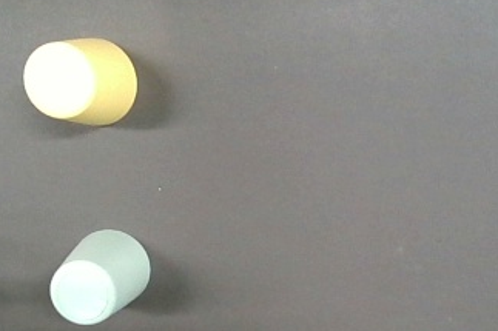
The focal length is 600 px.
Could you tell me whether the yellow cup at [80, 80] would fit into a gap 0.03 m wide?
No.
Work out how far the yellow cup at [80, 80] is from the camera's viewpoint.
Approximately 0.451 m.
